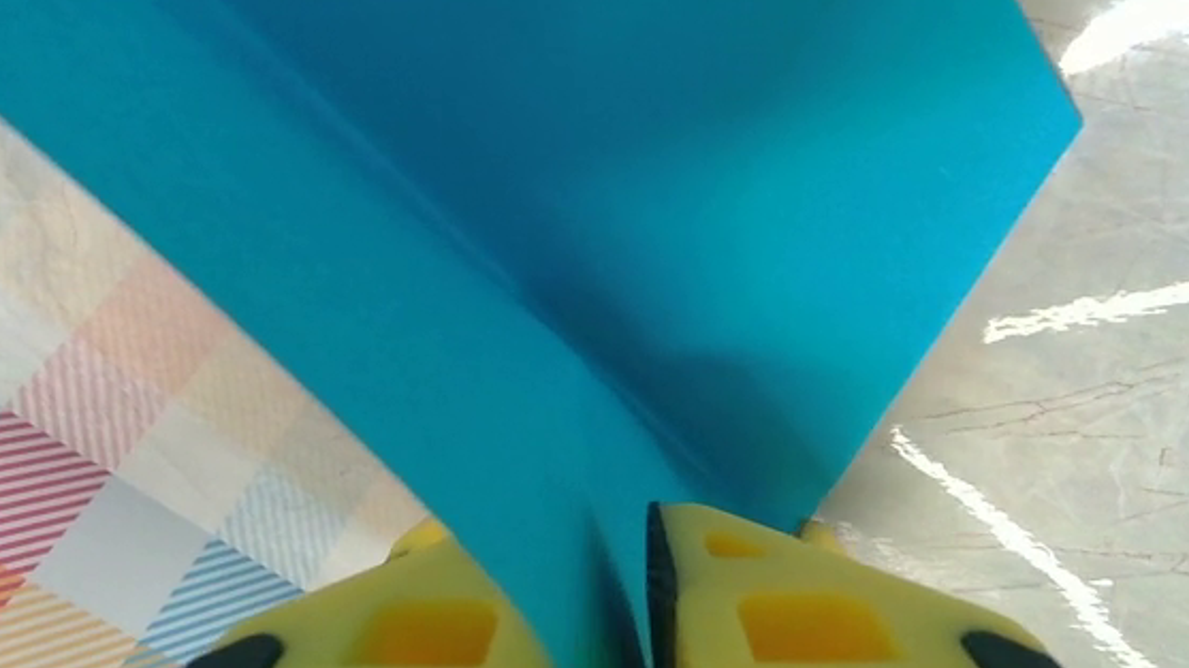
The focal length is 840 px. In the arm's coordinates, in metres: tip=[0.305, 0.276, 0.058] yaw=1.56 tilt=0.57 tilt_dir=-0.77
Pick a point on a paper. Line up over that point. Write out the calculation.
Paper: at (573, 33)
Where the gripper would land: (729, 280)
Error right in the image ~ -0.022 m
Error up in the image ~ 0.034 m
Image right, in the arm's axes = (cos(yaw), sin(yaw)) = (cos(1.56), sin(1.56)) = (0.011, 1.000)
Image up, in the arm's axes = (-sin(yaw), cos(yaw)) = (-1.000, 0.011)
Move = error right * image right + error up * image up = -0.022 * (0.011, 1.000) + 0.034 * (-1.000, 0.011) = (-0.034, -0.022) m
Goal = tip + move = (0.305, 0.276) + (-0.034, -0.022) = (0.271, 0.254) m
Distance to move = sqrt((-0.034)**2 + (-0.022)**2) = 0.040 m
Lined up before moving (within 0.02 m)? 0.040 >= 0.02, so no
